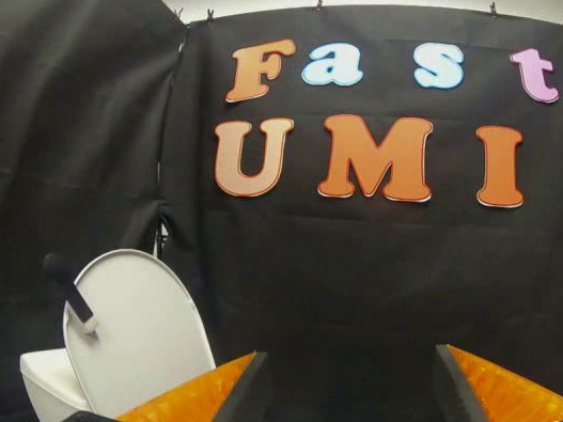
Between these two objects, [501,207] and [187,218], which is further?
[187,218]

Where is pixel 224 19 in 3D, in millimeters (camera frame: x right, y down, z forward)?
(-349, -1114, 1546)

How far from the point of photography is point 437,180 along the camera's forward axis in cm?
112.1

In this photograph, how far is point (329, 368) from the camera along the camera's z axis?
118.9 cm

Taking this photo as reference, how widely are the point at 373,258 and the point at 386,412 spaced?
714 mm

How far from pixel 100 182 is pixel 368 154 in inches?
39.60

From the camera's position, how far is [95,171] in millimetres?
1180

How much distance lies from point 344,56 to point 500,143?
749 millimetres

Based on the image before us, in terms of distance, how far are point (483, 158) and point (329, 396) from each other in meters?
1.190

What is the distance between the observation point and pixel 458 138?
1109 millimetres

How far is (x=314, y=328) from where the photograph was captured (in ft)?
4.009

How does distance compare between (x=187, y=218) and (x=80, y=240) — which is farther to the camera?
(x=187, y=218)

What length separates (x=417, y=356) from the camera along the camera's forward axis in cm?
107.2

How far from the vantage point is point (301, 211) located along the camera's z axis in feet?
4.172

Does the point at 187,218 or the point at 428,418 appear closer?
the point at 428,418

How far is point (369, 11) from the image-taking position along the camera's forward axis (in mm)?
1304

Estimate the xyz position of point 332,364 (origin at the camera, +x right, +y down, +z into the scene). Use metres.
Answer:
(0.166, 0.660, 1.186)

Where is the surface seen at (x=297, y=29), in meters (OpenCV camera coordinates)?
(0.029, -0.951, 1.411)

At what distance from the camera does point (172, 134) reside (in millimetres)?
1502

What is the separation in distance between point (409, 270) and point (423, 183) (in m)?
0.353

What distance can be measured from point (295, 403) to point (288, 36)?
1.809 m
